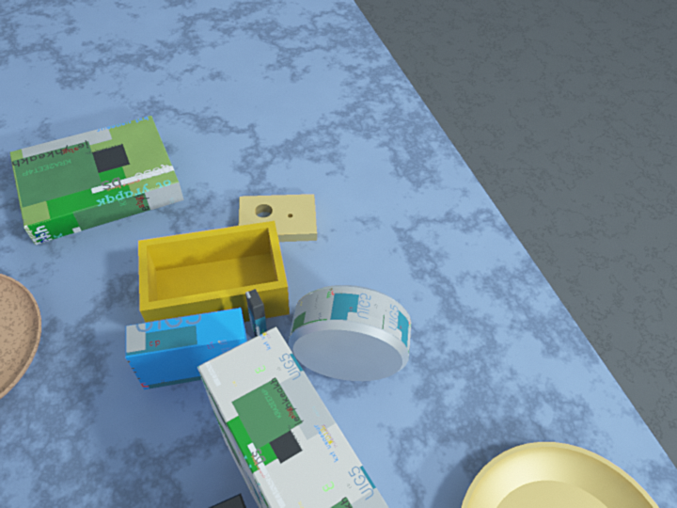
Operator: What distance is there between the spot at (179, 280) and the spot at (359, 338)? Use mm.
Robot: Approx. 180 millimeters.
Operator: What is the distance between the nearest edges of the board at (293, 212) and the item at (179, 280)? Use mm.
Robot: Approx. 9 millimeters.
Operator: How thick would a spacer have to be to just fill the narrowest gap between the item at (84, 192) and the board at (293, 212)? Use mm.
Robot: Approx. 53 millimeters.
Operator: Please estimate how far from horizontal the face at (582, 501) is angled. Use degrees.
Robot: Approx. 0°.
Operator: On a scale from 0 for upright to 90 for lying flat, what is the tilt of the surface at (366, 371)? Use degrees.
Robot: Approx. 0°.
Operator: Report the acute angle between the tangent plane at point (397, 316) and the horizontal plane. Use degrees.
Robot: Approx. 46°.
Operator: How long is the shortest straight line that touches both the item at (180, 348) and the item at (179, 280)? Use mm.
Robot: Approx. 18 millimeters.
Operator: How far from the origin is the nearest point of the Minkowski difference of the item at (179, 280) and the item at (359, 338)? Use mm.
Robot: Approx. 21 millimeters.
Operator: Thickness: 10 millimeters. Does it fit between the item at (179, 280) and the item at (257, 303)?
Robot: No.
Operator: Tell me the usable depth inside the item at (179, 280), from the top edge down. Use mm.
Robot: Approx. 35 millimeters.
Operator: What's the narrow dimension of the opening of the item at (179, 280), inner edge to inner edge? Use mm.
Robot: Approx. 53 millimeters.
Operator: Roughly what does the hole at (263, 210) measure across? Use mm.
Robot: Approx. 16 millimeters.
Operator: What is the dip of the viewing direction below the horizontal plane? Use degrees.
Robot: Approx. 54°.
